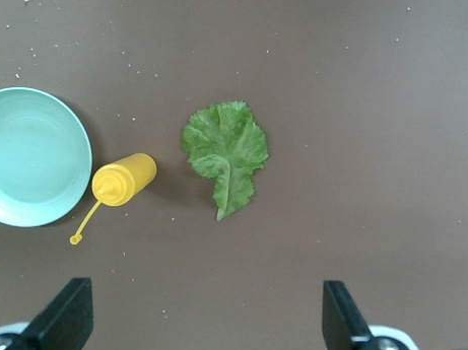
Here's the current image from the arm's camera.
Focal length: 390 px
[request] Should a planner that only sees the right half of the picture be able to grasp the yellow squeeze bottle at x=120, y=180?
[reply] no
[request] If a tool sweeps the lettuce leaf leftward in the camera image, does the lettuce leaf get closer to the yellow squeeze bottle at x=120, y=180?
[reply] yes
